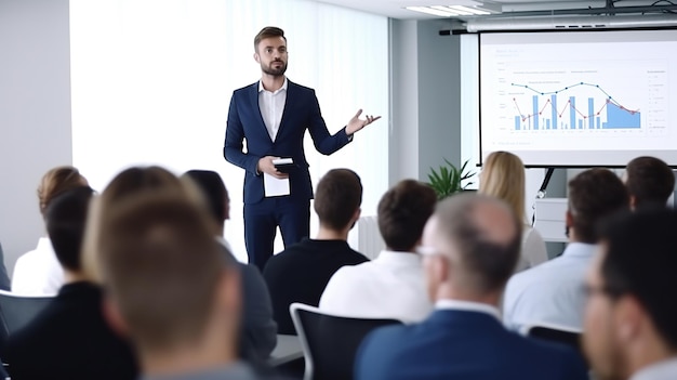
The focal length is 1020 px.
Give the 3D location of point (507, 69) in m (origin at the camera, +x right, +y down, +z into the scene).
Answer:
(1.52, -1.08, 9.15)

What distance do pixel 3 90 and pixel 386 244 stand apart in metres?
3.92

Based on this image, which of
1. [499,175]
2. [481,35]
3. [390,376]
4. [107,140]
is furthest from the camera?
[481,35]

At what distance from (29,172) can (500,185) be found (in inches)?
130

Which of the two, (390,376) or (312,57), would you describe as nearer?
(390,376)

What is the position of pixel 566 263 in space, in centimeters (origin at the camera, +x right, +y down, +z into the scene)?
(69, 22, 308)

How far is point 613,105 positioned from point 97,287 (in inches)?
286

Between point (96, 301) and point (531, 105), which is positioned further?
point (531, 105)

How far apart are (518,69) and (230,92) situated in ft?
8.54

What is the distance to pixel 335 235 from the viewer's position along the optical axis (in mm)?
3896

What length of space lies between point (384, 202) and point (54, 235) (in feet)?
4.00

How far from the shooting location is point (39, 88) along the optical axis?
257 inches

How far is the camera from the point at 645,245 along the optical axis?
5.02 ft

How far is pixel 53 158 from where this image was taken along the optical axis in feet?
21.7

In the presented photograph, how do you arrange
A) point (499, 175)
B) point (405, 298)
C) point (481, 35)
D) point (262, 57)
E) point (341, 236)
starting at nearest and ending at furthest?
point (405, 298) → point (341, 236) → point (499, 175) → point (262, 57) → point (481, 35)

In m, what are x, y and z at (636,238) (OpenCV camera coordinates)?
(0.45, 0.07, 1.54)

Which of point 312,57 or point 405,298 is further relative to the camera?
point 312,57

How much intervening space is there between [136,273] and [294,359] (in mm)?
2484

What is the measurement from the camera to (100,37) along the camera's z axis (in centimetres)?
707

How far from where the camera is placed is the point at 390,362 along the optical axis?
2.14 m

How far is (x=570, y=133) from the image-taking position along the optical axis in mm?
9016

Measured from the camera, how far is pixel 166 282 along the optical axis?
1.20 m

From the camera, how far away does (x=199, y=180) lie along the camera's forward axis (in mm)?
3395
